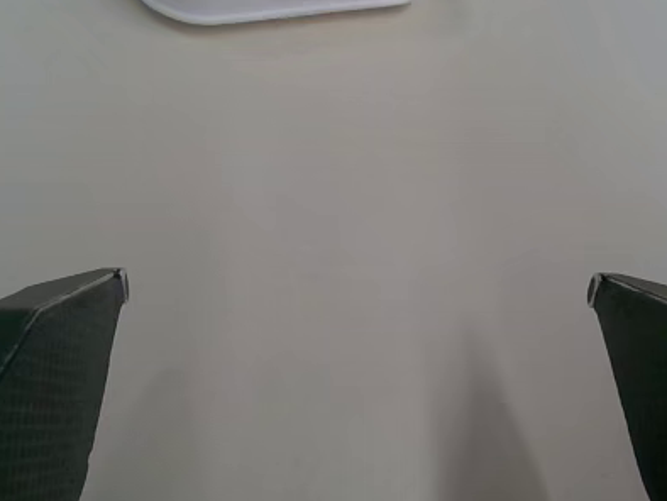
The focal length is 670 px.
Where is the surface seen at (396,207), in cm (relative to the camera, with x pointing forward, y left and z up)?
(14.8, -1.4, 0.9)

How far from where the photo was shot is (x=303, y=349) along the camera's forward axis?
0.395ft

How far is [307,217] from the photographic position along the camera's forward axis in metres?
0.140

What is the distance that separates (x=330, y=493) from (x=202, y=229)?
2.23 inches

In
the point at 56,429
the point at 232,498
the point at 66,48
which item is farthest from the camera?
the point at 66,48

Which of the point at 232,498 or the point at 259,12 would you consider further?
the point at 259,12

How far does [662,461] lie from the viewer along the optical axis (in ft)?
0.258

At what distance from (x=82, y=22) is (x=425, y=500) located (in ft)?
0.455

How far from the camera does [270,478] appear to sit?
10.5cm

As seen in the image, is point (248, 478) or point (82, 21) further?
point (82, 21)

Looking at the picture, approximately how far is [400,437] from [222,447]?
30mm

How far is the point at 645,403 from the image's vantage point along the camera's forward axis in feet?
0.274

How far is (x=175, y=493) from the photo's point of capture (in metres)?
0.100

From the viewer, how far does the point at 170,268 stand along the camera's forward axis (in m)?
0.124

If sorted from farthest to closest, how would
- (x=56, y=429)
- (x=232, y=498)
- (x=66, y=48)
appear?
(x=66, y=48) → (x=232, y=498) → (x=56, y=429)

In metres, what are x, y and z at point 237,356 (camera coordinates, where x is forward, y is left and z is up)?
(0.117, 0.017, -0.019)

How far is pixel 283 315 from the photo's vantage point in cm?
12.4

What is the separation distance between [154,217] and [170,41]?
61mm

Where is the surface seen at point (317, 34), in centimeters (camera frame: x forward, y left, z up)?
(18.7, 0.5, 6.0)

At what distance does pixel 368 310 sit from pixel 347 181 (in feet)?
0.114

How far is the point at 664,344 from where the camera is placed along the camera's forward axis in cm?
8.0

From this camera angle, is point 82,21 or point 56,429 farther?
point 82,21
